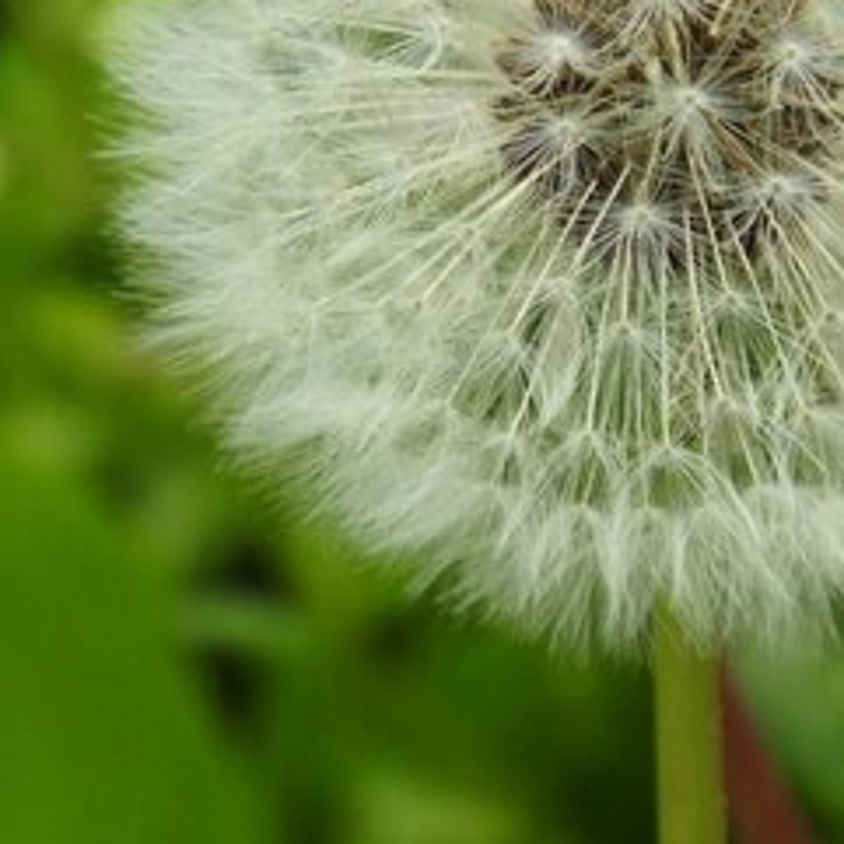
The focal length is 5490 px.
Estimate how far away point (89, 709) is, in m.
0.317
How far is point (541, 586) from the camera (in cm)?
20.4
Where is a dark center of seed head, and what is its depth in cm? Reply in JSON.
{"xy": [670, 113], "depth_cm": 21.4}
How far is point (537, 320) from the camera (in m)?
0.214
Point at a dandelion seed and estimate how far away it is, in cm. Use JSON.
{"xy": [663, 131], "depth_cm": 21.5}
